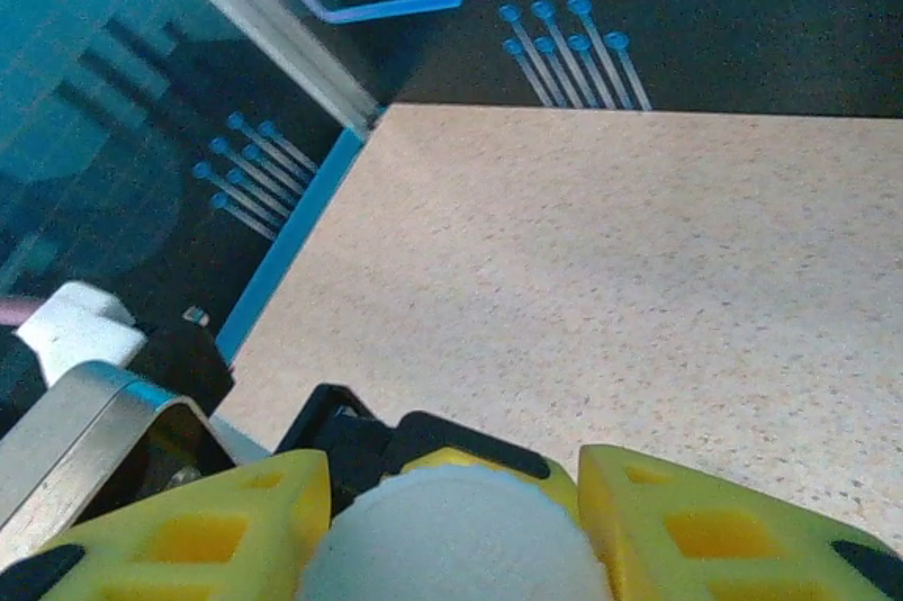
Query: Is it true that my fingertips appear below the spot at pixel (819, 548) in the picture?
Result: no
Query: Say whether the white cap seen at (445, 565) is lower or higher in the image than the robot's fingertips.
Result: lower
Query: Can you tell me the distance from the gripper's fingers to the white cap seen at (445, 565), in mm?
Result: 18 mm
